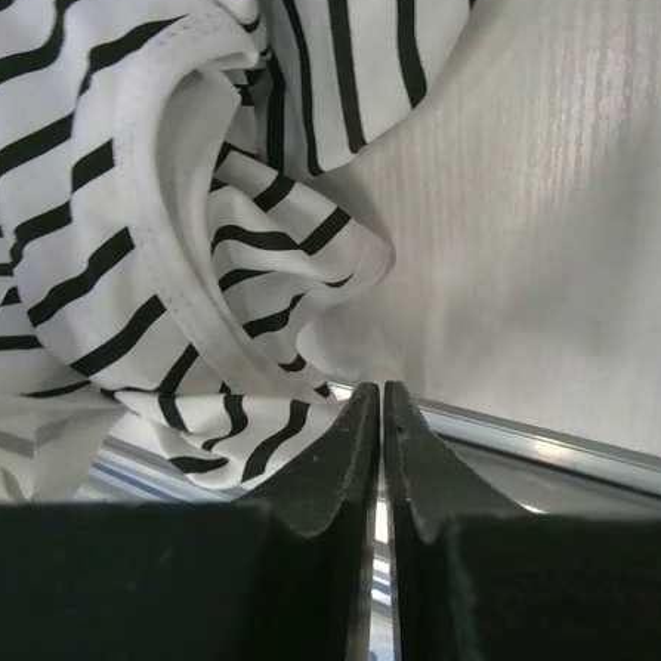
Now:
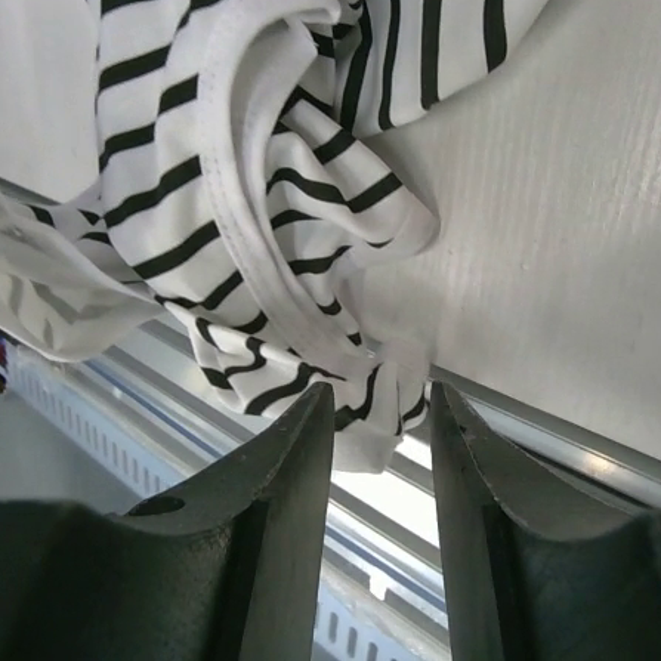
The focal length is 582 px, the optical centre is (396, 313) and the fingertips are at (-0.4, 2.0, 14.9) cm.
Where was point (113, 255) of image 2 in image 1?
[48, 360]
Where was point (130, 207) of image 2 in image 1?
[59, 299]
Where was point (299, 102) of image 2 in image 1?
[230, 153]
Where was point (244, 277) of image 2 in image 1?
[199, 350]
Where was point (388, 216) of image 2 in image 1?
[343, 251]
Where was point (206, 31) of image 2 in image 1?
[113, 92]
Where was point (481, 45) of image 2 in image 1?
[400, 81]
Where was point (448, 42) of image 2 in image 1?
[366, 82]
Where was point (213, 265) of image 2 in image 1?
[164, 344]
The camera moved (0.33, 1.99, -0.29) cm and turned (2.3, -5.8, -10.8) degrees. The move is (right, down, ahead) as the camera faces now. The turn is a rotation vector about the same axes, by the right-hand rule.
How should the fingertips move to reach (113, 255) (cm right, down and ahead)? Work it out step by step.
In image 1: (48, 360)
Lens distortion: small
With the camera's turn undone = (48, 360) rotated by (-2.3, 5.8, 10.8) degrees = (118, 323)
Parallax in y = 323 - 255 = 68 px
Pixels from centre = 323 - 313 = 10 px
Depth = (focal length × move down - pixels from centre × move ahead) / parallax = (582 × 1.99 - 10 × (-0.29)) / 68 = (1158.18 - (-2.9)) / 68 = 1161.08 / 68 = 17.1 cm
Right of the camera = (x - centre x) × depth / focal length = (113 - 396) × 17.1 / 582 = -8.3 cm
Down from the camera = (y - centre y) × depth / focal length = (255 - 313) × 17.1 / 582 = -1.7 cm
Offset = (right, down, depth) - fingertips = (-8.3, -1.7, 17.1) - (-0.4, 2.0, 14.9) = (-7.9, -3.7, 2.2) cm
If I closed now, would that point be between the fingertips? no
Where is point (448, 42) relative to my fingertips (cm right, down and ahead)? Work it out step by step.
In image 1: (366, 82)
Lens distortion: small
With the camera's turn undone = (366, 82) rotated by (-2.3, 5.8, 10.8) degrees = (466, 112)
Parallax in y = 112 - 42 = 70 px
Pixels from centre = 112 - 313 = -201 px
Depth = (focal length × move down - pixels from centre × move ahead) / parallax = (582 × 1.99 - (-201) × (-0.29)) / 70 = (1158.18 - 58.29) / 70 = 1099.89 / 70 = 15.7 cm
Right of the camera = (x - centre x) × depth / focal length = (448 - 396) × 15.7 / 582 = 1.4 cm
Down from the camera = (y - centre y) × depth / focal length = (42 - 313) × 15.7 / 582 = -7.3 cm
Offset = (right, down, depth) - fingertips = (1.4, -7.3, 15.7) - (-0.4, 2.0, 14.9) = (1.8, -9.3, 0.8) cm
If I closed now, would that point be between the fingertips? no
